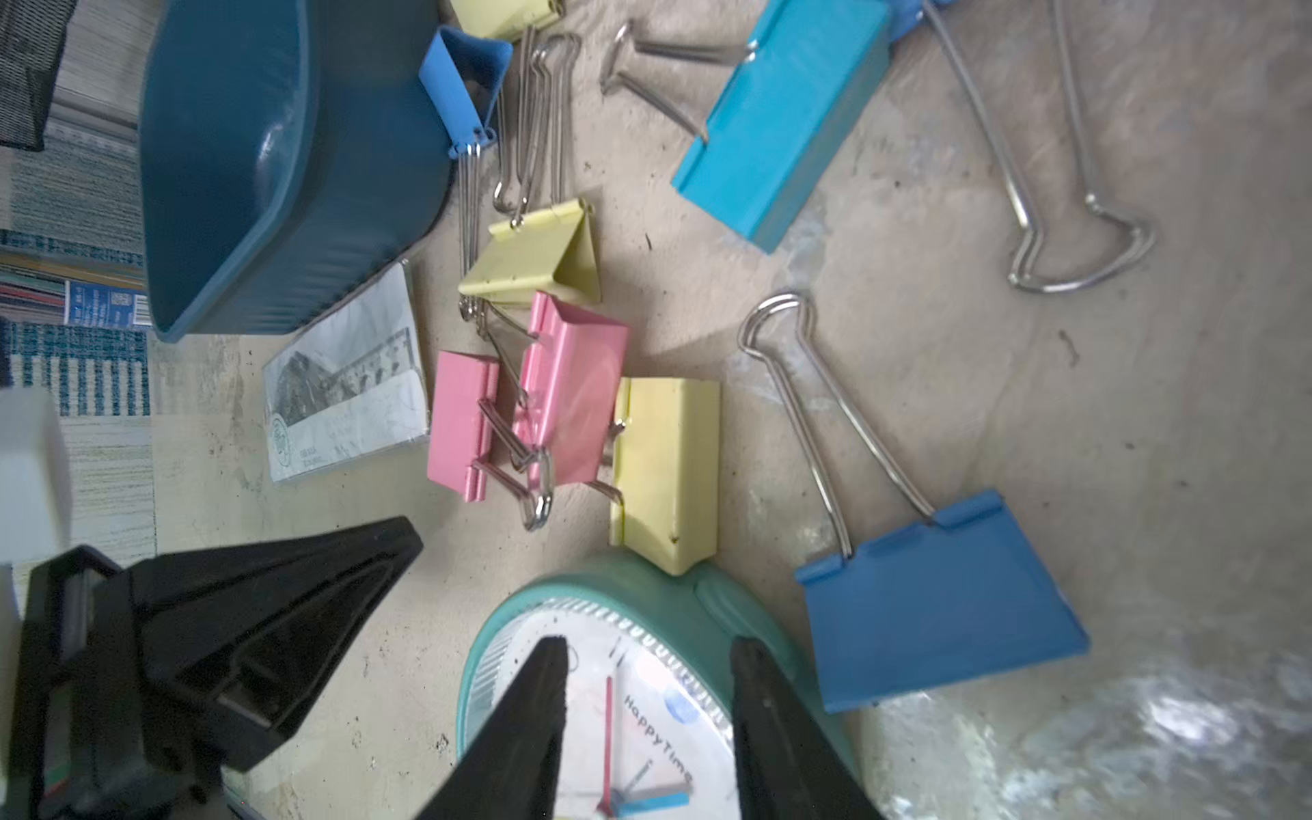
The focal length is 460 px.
[request] If the yellow clip at (667, 469) slides right in the image, does the sideways gap between it and the blue clip at (937, 603) get smaller?
[reply] yes
[request] Suppose the blue clip at (937, 603) gets nudged to the right in the picture; would it end up more centred?
[reply] no
